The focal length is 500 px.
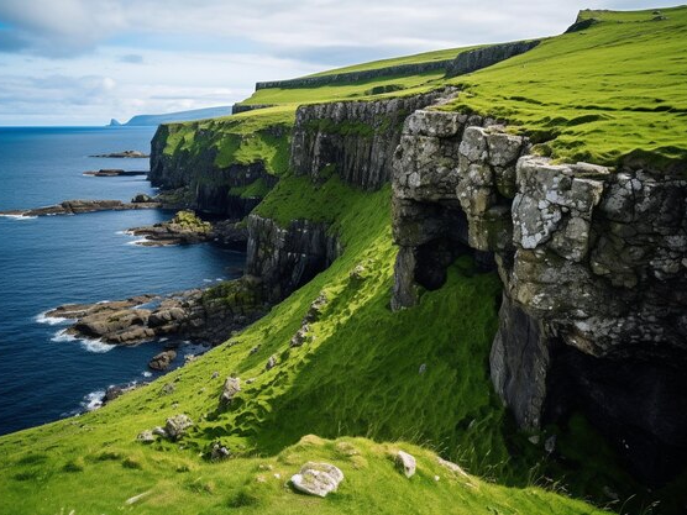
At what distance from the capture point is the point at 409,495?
1745cm

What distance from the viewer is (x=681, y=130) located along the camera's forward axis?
70.5 feet

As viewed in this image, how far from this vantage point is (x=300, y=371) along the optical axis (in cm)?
3596

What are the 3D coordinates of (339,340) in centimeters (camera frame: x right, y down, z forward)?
(-34, 635, 3810)

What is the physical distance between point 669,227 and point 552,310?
5.06m

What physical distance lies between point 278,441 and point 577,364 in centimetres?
1786

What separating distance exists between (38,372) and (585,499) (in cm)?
6232

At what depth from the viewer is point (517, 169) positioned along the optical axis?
21.9 m

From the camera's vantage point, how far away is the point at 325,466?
18099 mm

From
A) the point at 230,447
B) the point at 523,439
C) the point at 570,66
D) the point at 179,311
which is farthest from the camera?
the point at 179,311

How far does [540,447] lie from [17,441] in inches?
1562

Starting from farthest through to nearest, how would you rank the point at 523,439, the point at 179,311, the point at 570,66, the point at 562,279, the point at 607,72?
1. the point at 179,311
2. the point at 570,66
3. the point at 607,72
4. the point at 523,439
5. the point at 562,279

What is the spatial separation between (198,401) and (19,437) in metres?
16.7

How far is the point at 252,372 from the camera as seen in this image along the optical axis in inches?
1556

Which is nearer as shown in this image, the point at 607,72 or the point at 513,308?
the point at 513,308

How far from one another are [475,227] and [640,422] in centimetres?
1106

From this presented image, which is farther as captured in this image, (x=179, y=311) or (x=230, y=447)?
(x=179, y=311)

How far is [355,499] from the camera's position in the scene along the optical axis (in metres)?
16.9

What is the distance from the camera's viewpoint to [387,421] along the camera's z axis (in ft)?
94.6

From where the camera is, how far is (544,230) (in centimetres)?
2010

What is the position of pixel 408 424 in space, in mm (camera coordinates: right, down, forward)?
(3617, 9327, 27882)

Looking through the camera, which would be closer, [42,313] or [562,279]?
[562,279]

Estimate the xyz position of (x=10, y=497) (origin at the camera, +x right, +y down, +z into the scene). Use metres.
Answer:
(-14.17, 10.20, 20.79)
